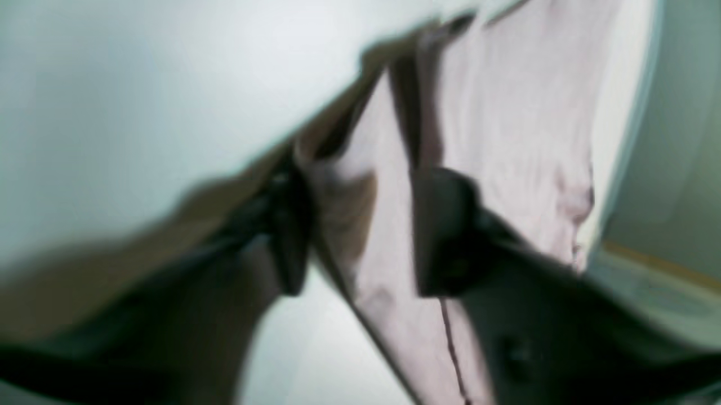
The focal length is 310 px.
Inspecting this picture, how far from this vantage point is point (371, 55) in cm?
11.8

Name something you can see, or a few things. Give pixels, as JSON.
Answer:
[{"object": "shirt", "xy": [507, 113]}]

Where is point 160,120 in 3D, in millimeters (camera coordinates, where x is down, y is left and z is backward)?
(-23, 55, -81)

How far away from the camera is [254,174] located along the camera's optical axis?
10.3 cm

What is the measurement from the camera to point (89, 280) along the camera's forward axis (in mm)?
81

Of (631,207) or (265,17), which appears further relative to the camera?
(631,207)

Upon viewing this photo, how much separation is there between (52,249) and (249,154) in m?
0.055

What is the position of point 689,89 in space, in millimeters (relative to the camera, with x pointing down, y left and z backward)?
(-192, -535, -495)

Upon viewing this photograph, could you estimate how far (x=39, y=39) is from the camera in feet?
0.205

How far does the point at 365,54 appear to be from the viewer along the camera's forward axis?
117 mm

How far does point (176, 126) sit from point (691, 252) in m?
0.938

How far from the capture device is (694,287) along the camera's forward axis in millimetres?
666

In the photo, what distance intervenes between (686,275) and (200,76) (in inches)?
38.63

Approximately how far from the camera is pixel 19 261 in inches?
2.80

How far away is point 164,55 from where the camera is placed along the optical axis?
7.8 centimetres

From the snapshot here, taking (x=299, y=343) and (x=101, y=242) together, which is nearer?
(x=101, y=242)

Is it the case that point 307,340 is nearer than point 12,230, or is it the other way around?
point 12,230

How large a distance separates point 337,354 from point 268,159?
4.21 inches
